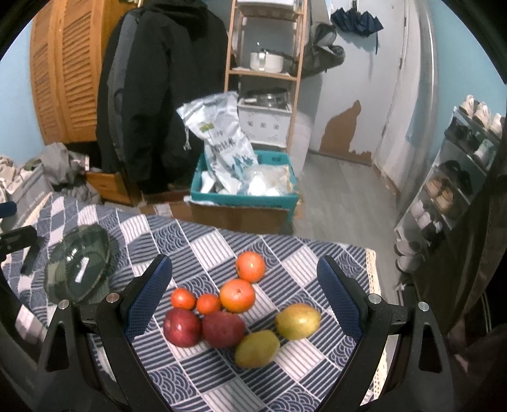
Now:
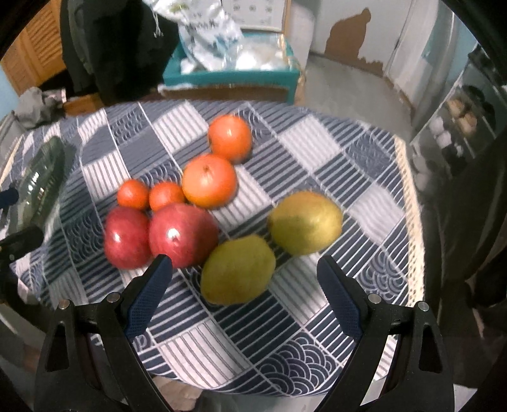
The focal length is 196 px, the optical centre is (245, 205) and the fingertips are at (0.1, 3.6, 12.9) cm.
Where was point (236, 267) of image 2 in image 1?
[258, 347]
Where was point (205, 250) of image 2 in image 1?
[239, 338]
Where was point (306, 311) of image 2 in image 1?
[299, 372]
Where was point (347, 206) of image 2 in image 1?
[326, 307]
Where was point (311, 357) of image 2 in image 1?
[303, 400]
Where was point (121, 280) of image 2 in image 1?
[173, 352]
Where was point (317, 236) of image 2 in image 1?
[304, 329]
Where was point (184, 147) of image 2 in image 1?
[216, 267]
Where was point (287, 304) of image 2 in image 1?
[286, 369]
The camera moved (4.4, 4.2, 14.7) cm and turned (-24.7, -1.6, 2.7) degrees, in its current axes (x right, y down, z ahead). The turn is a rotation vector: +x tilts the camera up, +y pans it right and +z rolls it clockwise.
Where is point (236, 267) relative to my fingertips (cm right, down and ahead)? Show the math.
Same point in image 1: (258, 347)
Lens distortion: too large to triangulate
Depth by eye ~ 17.0 cm
Right of the camera ~ -0.8 cm
Down from the camera ~ 5.6 cm
From the fingertips = (right, down, depth) - fingertips = (-0.8, 5.6, 17.0) - (0.1, 3.6, 12.9) = (-0.9, 2.0, 4.1) cm
Between the fingers? no
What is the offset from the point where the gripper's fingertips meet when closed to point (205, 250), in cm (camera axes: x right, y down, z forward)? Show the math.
Same point in image 1: (239, 338)
Lens distortion: large, but it has little effect on this depth
Without the rotation = (239, 338) rotated by (24.7, 1.6, -2.7) degrees = (249, 238)
Shift in x = 249 - 205 = 44 px
Pixels from centre = 249 - 245 = 4 px
Depth = (focal length * move right - pixels from centre * move ahead) / shift = (196 * 4.4 - 4 * 14.7) / 44 = (862.4 - 58.8) / 44 = 803.6 / 44 = 18.3 cm
Right of the camera = (x - centre x) * depth / focal length = (205 - 245) * 18.3 / 196 = -3.7 cm
Down from the camera = (y - centre y) * depth / focal length = (250 - 205) * 18.3 / 196 = 4.2 cm
From the fingertips = (right, down, depth) - fingertips = (-3.7, 4.2, 18.3) - (0.1, 3.6, 12.9) = (-3.8, 0.6, 5.4) cm
Between the fingers? no
